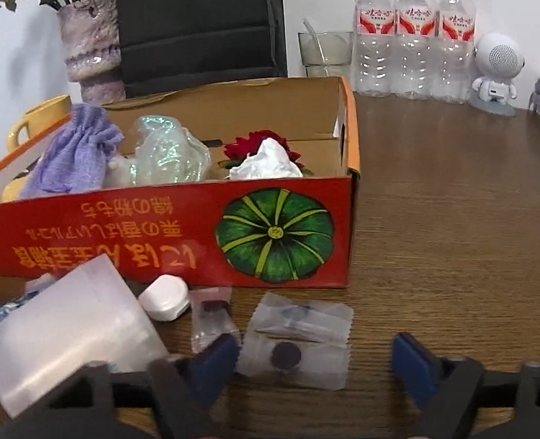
Compute the depth of the translucent tub seen at x=69, y=328 in camera coordinates. Give it in centimetres. about 14 centimetres
Need the closer of the spot at pixel x=137, y=130 and the white case seen at x=165, y=296 to the camera. the white case seen at x=165, y=296
The spot at pixel x=50, y=24 — depth? Give it in centimetres. about 62 centimetres
